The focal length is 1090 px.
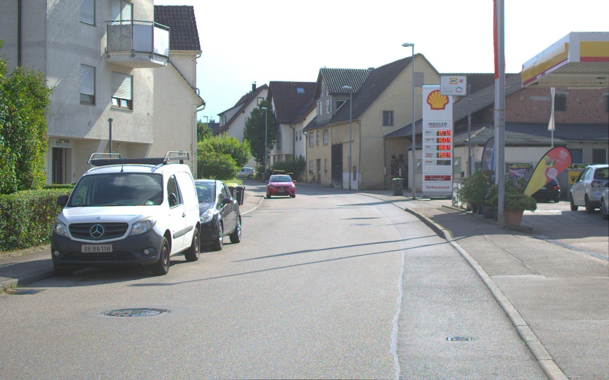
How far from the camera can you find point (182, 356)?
9.26 m

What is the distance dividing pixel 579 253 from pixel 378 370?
502 inches

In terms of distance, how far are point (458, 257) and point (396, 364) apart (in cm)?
1100

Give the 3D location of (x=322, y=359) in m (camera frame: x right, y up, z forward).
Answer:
(0.17, -1.44, 9.09)

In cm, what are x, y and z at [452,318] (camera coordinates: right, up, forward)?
(161, -142, 1171)

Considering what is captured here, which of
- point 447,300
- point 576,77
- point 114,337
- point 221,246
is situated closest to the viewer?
point 114,337

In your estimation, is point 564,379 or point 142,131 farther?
point 142,131

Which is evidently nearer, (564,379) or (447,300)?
(564,379)

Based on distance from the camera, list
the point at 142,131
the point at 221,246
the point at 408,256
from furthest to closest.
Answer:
the point at 142,131 → the point at 221,246 → the point at 408,256

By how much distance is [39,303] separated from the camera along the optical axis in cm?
1340

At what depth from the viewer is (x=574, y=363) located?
8.77m

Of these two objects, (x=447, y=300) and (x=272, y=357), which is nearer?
(x=272, y=357)

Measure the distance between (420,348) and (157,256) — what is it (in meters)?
7.49

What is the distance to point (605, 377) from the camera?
26.4 ft

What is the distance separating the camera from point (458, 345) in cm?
992

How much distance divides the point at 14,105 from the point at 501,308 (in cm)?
1216

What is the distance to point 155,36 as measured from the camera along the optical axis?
39.5 meters

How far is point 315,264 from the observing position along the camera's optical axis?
1896 cm

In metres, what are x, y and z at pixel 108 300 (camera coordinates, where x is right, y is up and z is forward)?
(-2.45, -1.43, 13.74)

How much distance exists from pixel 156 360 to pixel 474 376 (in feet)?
8.71

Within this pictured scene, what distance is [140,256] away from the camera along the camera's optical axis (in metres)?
16.4

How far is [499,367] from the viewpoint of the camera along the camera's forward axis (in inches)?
346

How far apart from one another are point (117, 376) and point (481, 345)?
11.5 ft
